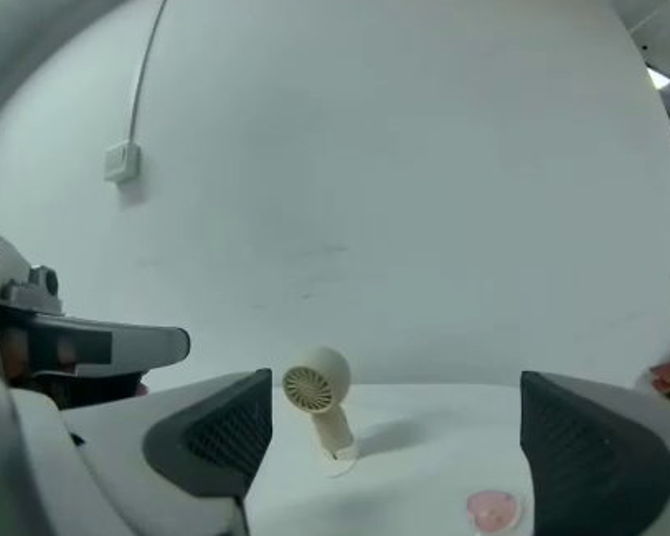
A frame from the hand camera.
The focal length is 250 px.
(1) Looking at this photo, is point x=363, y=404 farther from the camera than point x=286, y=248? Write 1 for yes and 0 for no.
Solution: 0
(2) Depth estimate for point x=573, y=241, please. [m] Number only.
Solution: 0.452
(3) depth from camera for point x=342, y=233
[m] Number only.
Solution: 0.512
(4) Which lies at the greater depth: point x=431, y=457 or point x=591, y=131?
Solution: point x=591, y=131
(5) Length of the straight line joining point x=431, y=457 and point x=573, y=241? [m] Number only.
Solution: 0.615
